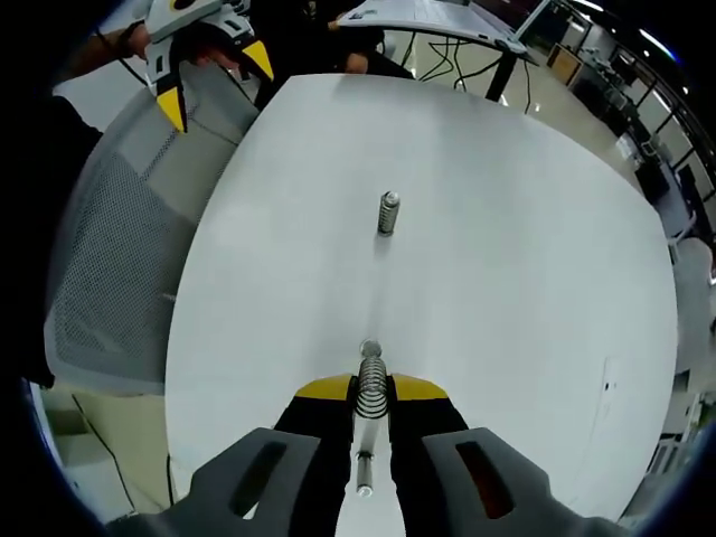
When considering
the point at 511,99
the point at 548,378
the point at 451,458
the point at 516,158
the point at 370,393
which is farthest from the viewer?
the point at 511,99

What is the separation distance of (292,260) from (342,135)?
6.93 inches

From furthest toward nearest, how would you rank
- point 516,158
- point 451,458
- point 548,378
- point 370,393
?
point 516,158
point 548,378
point 370,393
point 451,458

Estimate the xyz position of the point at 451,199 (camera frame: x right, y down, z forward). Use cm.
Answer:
(9.4, -8.2, 24.3)

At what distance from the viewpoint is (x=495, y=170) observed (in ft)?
0.850

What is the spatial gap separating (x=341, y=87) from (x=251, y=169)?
0.215 meters

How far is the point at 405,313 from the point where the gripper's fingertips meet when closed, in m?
0.091

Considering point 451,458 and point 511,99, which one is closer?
point 451,458

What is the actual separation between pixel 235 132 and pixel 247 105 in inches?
2.01

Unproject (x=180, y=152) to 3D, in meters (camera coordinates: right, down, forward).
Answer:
(-0.270, -0.175, 0.230)

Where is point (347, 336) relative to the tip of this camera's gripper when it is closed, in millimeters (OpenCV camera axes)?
(-21, -7, 76)

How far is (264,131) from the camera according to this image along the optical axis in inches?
10.84

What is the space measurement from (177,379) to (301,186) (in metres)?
0.263

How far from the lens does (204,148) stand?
0.254 metres

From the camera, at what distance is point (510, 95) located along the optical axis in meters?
1.464

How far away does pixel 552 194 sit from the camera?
25.6 cm

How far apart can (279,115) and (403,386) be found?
0.378m

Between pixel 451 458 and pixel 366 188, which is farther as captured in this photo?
pixel 366 188

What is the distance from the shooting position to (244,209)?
23.7 cm

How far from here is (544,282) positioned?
21.7 cm

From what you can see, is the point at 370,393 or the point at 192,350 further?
the point at 192,350

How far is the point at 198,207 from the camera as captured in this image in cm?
27.7

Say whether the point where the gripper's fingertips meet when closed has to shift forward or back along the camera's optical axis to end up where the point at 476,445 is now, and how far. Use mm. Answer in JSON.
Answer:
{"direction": "back", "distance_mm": 77}

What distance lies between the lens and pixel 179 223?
0.839ft

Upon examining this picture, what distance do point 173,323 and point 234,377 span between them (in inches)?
3.98

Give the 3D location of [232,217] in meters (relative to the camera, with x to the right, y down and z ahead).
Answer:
(-0.153, -0.063, 0.234)

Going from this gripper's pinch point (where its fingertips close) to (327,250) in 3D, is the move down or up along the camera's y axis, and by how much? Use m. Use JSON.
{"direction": "up", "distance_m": 0.084}
